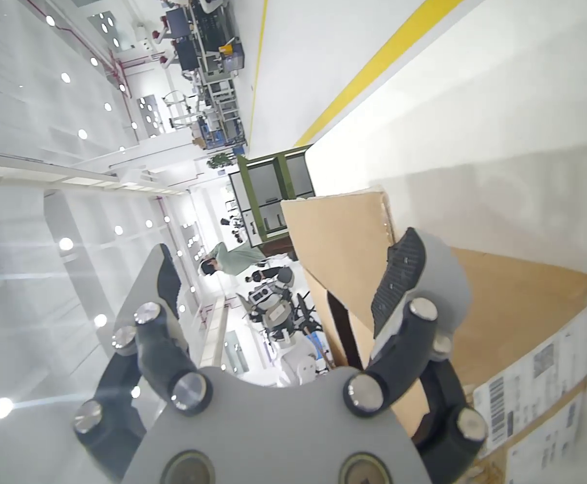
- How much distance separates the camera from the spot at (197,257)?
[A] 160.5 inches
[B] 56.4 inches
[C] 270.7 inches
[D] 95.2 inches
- [C]
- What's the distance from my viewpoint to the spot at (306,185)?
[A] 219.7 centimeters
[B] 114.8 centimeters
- [A]
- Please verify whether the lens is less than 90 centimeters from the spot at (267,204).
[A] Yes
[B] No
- [B]
